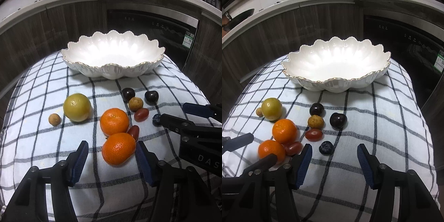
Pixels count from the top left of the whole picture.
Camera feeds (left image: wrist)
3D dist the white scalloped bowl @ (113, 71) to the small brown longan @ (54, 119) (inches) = 5.4
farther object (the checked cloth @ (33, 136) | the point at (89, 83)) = point at (89, 83)
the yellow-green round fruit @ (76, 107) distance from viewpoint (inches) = 6.1
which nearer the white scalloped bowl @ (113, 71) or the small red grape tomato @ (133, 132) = small red grape tomato
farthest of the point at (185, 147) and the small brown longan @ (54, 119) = small brown longan @ (54, 119)
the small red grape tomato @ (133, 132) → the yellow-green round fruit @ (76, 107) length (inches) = 3.7
